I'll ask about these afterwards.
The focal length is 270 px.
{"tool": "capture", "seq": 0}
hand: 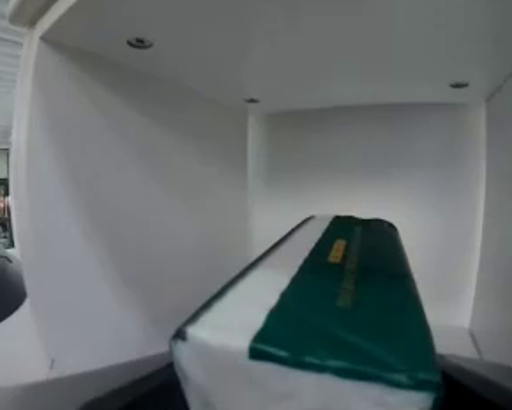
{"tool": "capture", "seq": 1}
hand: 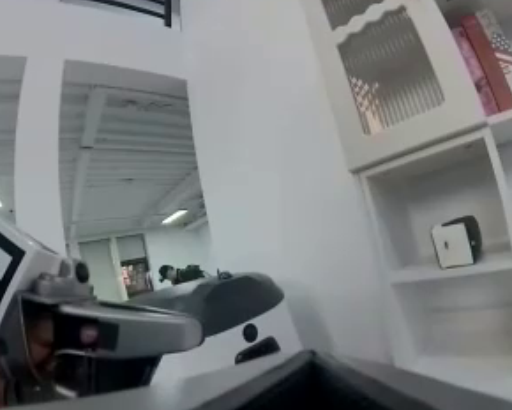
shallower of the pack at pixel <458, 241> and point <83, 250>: The pack at pixel <458, 241>.
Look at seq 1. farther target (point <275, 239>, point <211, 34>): Point <211, 34>.
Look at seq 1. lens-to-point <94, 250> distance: 222.2 inches.
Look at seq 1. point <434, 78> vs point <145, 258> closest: Point <434, 78>.
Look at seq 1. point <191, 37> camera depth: 68.6 inches.
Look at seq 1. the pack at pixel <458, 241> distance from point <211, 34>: 67.4 inches.
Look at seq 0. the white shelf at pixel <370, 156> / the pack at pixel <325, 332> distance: 9.5 inches.
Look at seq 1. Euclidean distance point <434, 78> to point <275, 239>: 34.7 inches.
